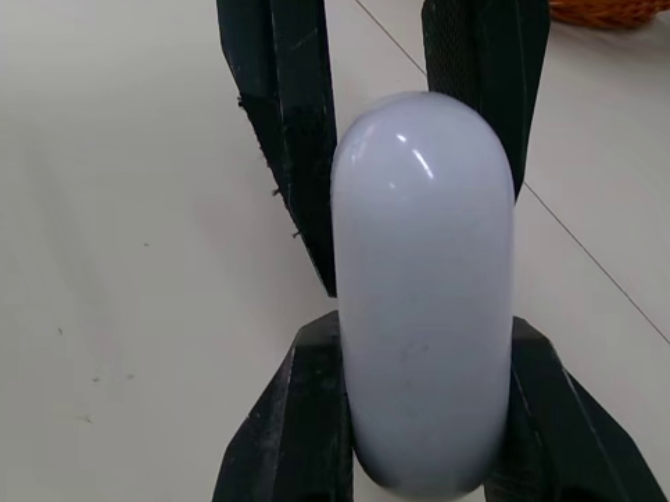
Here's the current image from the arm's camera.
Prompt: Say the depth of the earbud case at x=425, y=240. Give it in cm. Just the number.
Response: 6.1

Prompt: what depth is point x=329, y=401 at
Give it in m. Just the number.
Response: 0.067

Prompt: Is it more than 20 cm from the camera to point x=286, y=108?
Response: no

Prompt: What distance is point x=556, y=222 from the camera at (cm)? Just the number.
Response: 25.9

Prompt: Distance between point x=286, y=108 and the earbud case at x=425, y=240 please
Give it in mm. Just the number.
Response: 43

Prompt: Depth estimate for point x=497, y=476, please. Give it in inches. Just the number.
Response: 2.9

